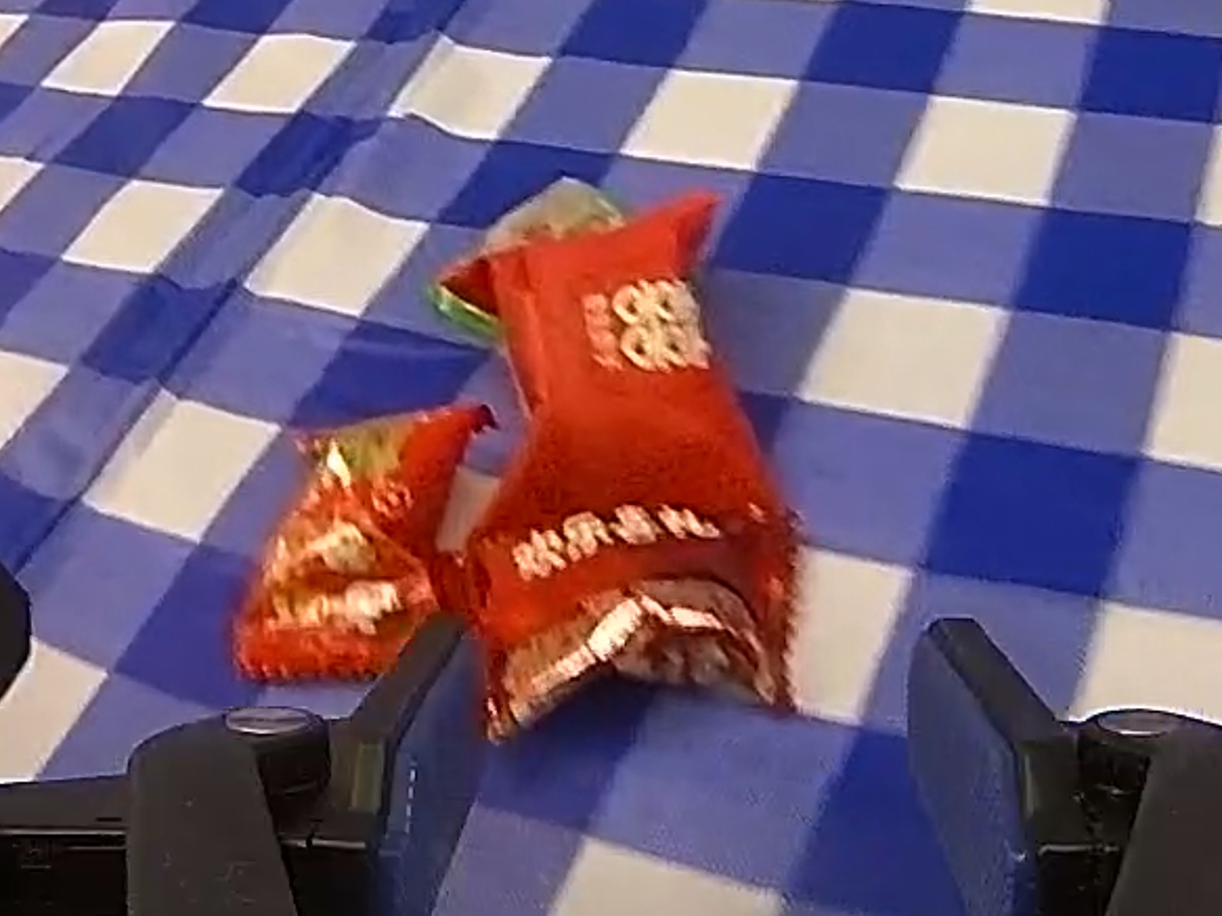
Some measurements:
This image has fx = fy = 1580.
How long is it, the small red candy located at (344, 583)? Round it.
4 centimeters

depth from camera for the large red packet located at (636, 535)
Round it.
21 centimeters

How far is the small red candy located at (344, 583) from where the picture was taken? Round it.
22 centimeters

